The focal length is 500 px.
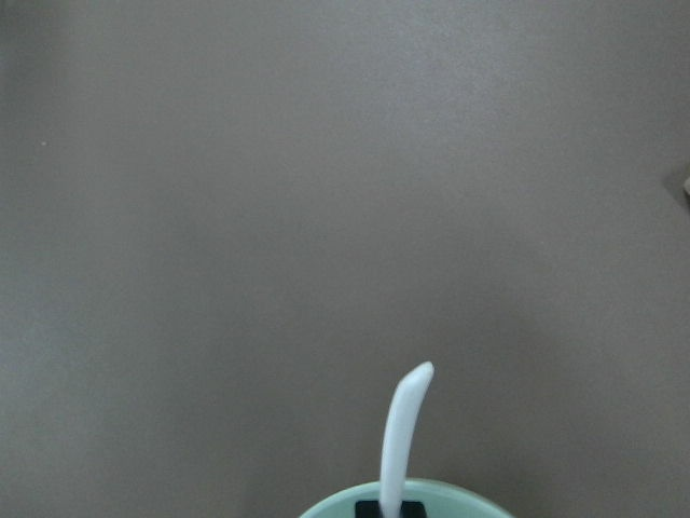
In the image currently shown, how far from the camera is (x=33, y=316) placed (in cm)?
32.4

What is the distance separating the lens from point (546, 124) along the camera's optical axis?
0.24m

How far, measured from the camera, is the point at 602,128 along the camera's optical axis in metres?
0.24

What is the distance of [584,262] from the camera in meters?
0.23

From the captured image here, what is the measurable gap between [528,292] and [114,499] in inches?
10.08

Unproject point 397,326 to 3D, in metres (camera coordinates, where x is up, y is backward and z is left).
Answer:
(-0.035, -0.252, -0.026)

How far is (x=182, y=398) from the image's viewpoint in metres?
0.28

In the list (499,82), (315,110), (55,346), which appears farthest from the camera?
(55,346)

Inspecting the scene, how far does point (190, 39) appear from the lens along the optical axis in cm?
31.9

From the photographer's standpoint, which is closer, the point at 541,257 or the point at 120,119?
the point at 541,257

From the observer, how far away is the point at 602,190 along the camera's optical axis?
23.2 centimetres

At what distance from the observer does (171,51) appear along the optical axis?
1.056 ft

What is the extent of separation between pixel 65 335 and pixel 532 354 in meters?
0.28

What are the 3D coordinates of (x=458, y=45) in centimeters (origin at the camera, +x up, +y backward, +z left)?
(11.2, -26.5, -6.0)

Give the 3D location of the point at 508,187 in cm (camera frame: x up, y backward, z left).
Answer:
(3.5, -24.6, -8.0)

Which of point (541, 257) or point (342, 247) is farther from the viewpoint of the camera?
point (342, 247)

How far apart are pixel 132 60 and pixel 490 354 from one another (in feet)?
0.95

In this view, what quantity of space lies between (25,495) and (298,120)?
283 mm

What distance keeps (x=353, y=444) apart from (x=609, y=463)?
4.56 inches

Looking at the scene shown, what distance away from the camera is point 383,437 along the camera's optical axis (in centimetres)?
24.6

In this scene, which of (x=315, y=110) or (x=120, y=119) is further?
(x=120, y=119)

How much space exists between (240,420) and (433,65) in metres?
0.22

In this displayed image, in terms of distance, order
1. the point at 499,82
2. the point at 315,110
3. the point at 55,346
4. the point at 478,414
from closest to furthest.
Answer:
1. the point at 478,414
2. the point at 499,82
3. the point at 315,110
4. the point at 55,346
